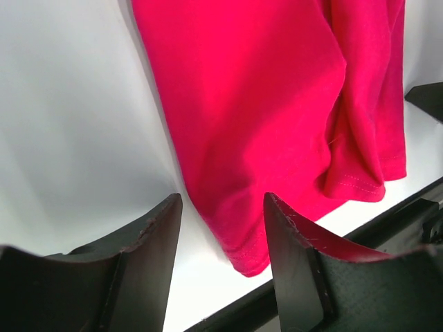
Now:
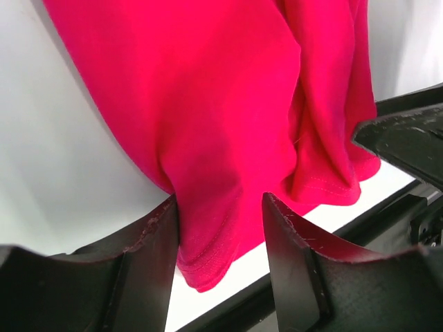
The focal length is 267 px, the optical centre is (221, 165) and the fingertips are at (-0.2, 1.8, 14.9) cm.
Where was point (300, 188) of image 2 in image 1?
[333, 185]
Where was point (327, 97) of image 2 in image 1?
[363, 104]
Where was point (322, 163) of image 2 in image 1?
[355, 162]
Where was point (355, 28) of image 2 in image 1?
[392, 39]
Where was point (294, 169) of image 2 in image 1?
[327, 167]
